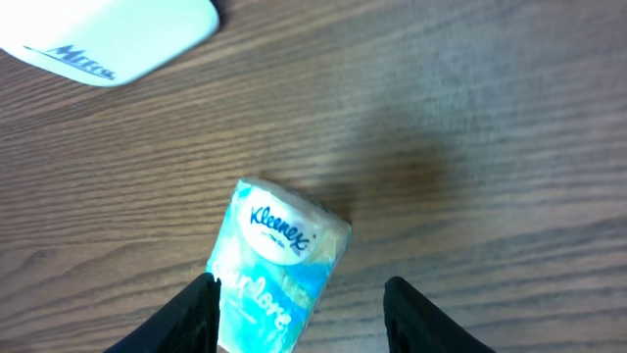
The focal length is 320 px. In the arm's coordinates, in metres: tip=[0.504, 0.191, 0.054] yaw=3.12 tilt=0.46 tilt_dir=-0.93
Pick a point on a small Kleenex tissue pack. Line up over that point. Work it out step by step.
Small Kleenex tissue pack: pixel (281, 243)
Where the gripper would land: (337, 253)
Gap right in the picture ≈ -0.021 m
Gap up in the picture ≈ 0.004 m
Picture right, in the arm's axes = (cos(yaw), sin(yaw)) = (cos(3.12), sin(3.12)) = (-1.000, 0.022)
Picture up, in the arm's axes = (-sin(yaw), cos(yaw)) = (-0.022, -1.000)
Move = gap right × picture right + gap up × picture up = -0.021 × (-1.000, 0.022) + 0.004 × (-0.022, -1.000) = (0.021, -0.004) m
Goal = tip + move = (0.504, 0.191) + (0.021, -0.004) = (0.525, 0.187) m
Distance to move = √(0.021² + (-0.004)²) = 0.021 m
Lined up before the move (within 0.02 m)? 0.021 ≥ 0.02, so no
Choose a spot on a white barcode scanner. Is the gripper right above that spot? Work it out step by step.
White barcode scanner: pixel (99, 40)
Where the gripper would land: (337, 253)
Gap right in the picture ≈ -0.109 m
Gap up in the picture ≈ 0.092 m
Picture right, in the arm's axes = (cos(yaw), sin(yaw)) = (cos(3.12), sin(3.12)) = (-1.000, 0.022)
Picture up, in the arm's axes = (-sin(yaw), cos(yaw)) = (-0.022, -1.000)
Move = gap right × picture right + gap up × picture up = -0.109 × (-1.000, 0.022) + 0.092 × (-0.022, -1.000) = (0.107, -0.094) m
Goal = tip + move = (0.504, 0.191) + (0.107, -0.094) = (0.611, 0.097) m
Distance to move = √(0.107² + (-0.094)²) = 0.142 m
Lined up (within 0.02 m)? 0.142 ≥ 0.02, so no
